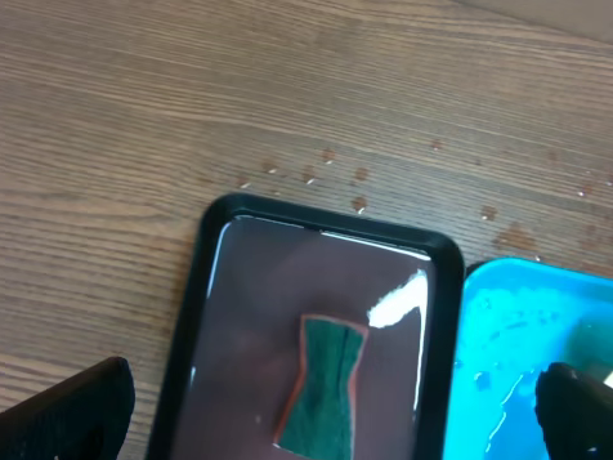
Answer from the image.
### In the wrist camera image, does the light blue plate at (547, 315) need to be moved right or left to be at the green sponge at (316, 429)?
left

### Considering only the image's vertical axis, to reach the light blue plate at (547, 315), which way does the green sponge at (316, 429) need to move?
up

